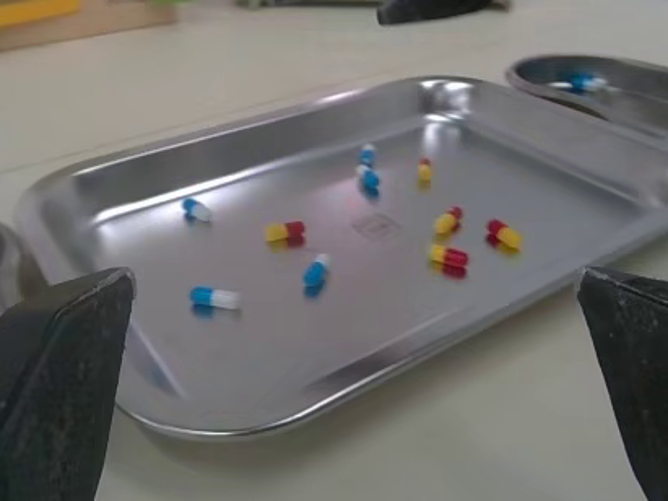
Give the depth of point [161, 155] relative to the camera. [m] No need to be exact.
0.33 meters.
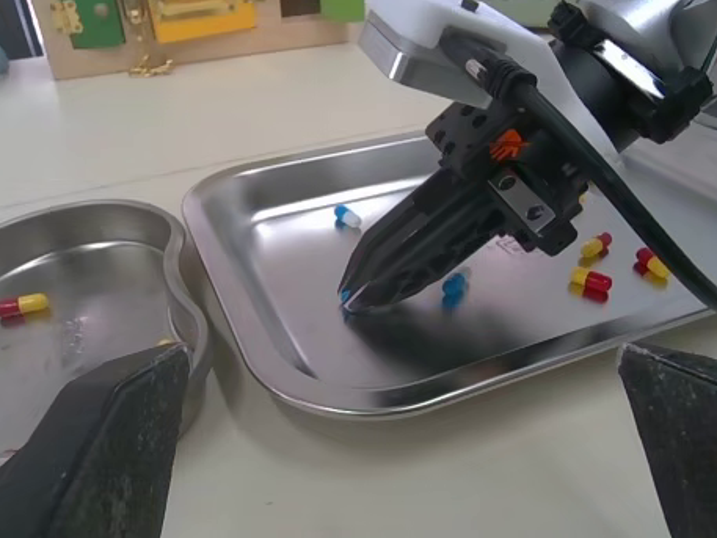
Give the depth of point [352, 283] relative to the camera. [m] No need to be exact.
0.26 meters.
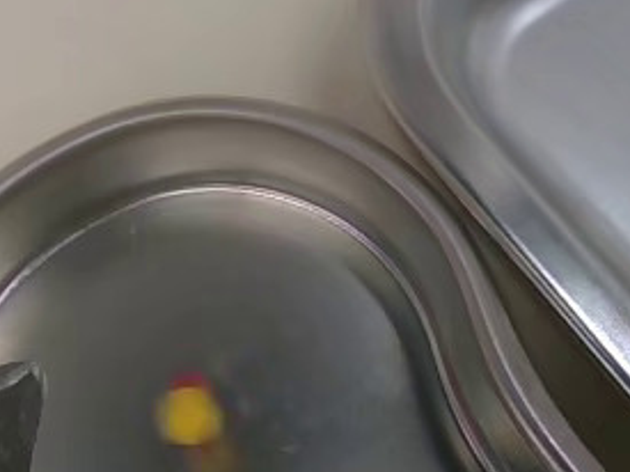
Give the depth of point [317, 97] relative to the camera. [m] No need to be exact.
0.19 meters.
